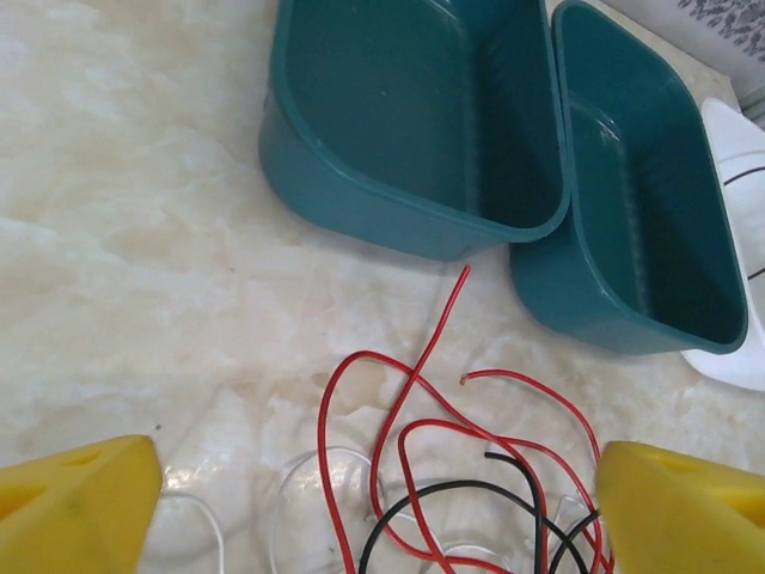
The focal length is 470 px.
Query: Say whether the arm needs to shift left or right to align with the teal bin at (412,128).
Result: right
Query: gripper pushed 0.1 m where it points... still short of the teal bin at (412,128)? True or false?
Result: true
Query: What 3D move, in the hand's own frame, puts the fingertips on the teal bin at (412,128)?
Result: 0.022 m to the right, then 0.034 m up, then 0.244 m forward
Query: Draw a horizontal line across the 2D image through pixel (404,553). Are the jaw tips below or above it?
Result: above
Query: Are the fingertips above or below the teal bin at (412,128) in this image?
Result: below
